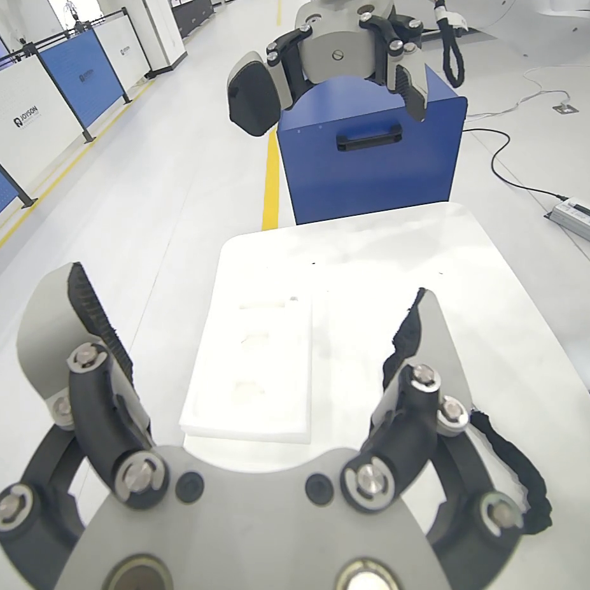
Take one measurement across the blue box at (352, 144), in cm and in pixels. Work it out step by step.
True size ~ 40.1 cm
Edges: (281, 156), (462, 127)
Size in pixels = sqrt((462 - 281)**2 + (156 - 127)**2) = 183 px
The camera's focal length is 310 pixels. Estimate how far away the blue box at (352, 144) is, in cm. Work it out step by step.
Depth = focal length * true size / size in pixels = 310 * 40.1 / 183 = 67.9 cm
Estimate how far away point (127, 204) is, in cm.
246.1
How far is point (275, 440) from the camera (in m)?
0.453
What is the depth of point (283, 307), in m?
0.586
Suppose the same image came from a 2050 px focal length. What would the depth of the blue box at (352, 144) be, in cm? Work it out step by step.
Depth = focal length * true size / size in pixels = 2050 * 40.1 / 183 = 449.2 cm
